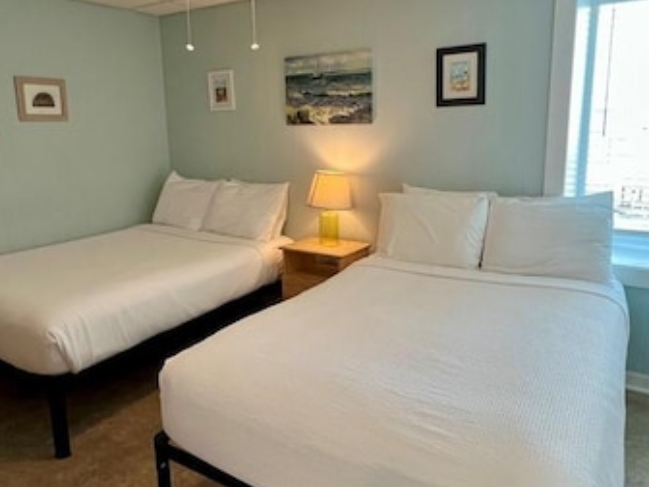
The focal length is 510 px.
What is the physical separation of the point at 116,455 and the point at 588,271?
94.9 inches

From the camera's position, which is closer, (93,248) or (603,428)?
(603,428)

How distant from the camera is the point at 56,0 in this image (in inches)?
136

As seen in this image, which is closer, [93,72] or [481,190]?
[481,190]

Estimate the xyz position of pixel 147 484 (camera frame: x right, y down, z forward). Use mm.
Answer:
(-757, 1015, 2212)

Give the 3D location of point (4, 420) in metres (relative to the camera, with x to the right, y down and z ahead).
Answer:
(-1.68, 0.92, 2.69)

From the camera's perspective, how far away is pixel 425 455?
1306mm

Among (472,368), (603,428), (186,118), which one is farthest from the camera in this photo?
(186,118)

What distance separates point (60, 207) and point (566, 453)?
3602mm

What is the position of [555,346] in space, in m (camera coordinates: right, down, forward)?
(0.80, 0.35, 1.80)

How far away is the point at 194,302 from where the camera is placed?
293cm

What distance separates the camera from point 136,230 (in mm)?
3965

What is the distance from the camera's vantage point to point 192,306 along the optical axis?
292cm

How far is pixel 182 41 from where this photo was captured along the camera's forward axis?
4.12 metres

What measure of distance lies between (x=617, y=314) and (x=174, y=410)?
1.81 m

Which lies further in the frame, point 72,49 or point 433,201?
point 72,49

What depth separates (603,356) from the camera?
1760mm

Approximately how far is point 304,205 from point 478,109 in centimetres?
146

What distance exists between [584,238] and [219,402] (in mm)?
1952

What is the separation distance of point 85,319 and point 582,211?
251 centimetres

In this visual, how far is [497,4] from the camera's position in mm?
2839

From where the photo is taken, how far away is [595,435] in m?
1.34

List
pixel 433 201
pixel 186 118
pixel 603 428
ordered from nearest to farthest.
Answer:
pixel 603 428 → pixel 433 201 → pixel 186 118
